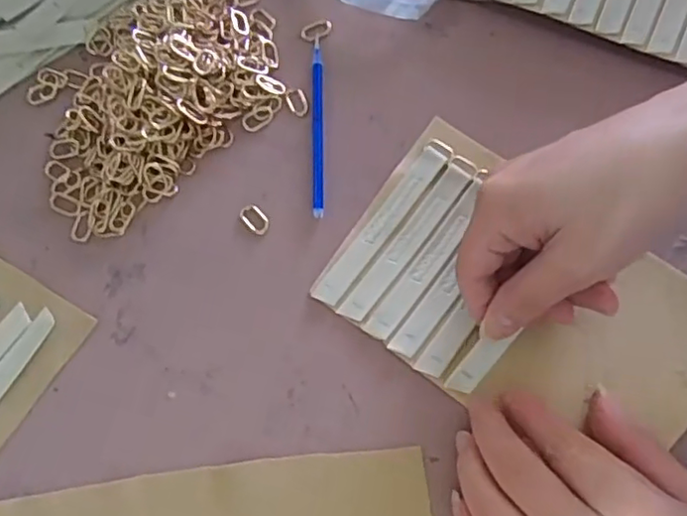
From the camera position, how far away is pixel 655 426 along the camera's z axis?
0.961 feet

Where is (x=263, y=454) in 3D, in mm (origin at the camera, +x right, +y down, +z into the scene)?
(-38, 93, 296)

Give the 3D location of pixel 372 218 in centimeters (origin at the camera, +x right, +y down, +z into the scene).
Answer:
(1.5, -2.0, 32.6)

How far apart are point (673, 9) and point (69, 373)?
368mm

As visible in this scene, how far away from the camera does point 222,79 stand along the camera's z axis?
33.8cm

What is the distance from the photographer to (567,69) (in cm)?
34.6

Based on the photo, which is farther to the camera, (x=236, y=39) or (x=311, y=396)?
(x=236, y=39)

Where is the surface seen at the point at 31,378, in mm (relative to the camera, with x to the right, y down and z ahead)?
(-152, 59, 309)

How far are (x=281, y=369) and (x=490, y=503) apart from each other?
0.377 feet

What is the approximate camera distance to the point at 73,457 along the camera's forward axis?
11.77 inches

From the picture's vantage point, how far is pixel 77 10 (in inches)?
14.16

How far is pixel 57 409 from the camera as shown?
30.6cm

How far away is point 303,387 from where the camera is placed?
0.305m

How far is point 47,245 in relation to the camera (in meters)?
0.328

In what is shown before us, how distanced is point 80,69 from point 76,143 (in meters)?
0.047

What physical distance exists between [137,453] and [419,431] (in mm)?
133

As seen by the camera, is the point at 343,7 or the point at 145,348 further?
the point at 343,7

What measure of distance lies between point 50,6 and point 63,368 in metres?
0.202

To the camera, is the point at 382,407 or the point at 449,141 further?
the point at 449,141

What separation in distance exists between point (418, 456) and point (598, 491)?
8.2 centimetres

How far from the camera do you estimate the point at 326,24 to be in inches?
14.14
